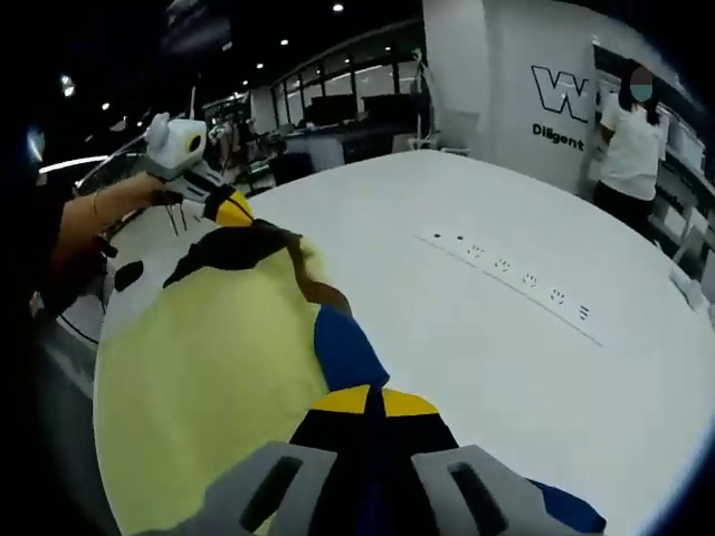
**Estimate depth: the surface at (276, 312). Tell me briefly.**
22.8 cm from the camera.

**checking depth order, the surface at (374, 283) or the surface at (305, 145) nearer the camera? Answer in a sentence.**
The surface at (374, 283) is closest.

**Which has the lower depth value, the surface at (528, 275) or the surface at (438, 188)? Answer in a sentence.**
The surface at (528, 275) is closer to the camera.

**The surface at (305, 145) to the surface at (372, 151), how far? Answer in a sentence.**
I get 73.9 cm.

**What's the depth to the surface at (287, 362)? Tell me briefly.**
Close to 18.5 cm.

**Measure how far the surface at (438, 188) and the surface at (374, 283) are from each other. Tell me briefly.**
About 34.0 cm.

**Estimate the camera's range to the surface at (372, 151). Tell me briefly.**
Depth: 195.3 cm.

